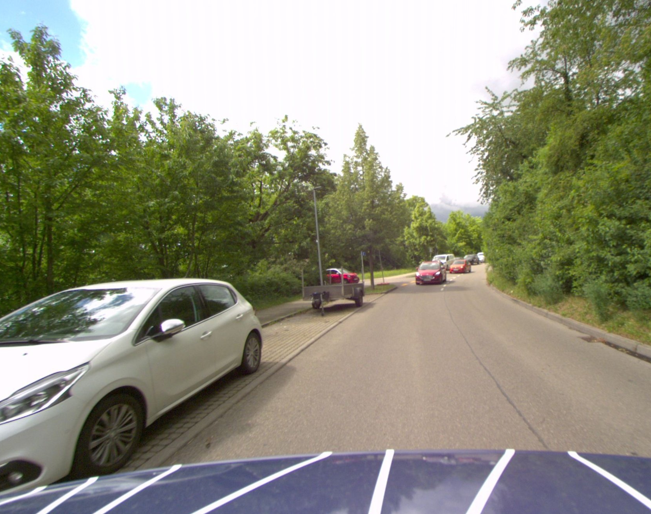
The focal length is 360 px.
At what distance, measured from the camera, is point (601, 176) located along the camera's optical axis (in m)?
7.12

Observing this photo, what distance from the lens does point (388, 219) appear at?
62.0 feet

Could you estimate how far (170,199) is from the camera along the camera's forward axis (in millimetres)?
12436

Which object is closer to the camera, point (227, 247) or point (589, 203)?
point (589, 203)

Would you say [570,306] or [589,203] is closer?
[589,203]

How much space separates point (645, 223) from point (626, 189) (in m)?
2.41

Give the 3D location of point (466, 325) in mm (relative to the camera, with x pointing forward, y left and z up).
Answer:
(9322, -4012, -1912)

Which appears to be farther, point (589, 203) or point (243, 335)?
point (589, 203)

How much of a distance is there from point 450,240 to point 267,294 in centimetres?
5471

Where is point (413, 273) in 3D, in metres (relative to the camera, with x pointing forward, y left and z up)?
(40.08, -10.55, -2.00)

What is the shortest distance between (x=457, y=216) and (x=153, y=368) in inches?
2904

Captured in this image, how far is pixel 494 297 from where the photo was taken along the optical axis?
51.3ft

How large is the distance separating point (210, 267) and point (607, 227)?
15.5 metres

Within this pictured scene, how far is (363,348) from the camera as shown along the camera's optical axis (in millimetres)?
7303

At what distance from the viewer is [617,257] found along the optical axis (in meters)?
6.21

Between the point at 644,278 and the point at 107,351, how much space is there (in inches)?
314

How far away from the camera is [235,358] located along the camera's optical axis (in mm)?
4971

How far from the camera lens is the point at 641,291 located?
5.51m

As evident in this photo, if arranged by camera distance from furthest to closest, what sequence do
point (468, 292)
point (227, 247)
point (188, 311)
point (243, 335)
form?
point (468, 292), point (227, 247), point (243, 335), point (188, 311)

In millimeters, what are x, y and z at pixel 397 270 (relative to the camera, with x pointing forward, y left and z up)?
(45015, -9762, -1718)

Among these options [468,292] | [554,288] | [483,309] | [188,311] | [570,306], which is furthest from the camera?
[468,292]

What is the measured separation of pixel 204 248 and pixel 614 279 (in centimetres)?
1266

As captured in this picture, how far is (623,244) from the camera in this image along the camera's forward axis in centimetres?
600
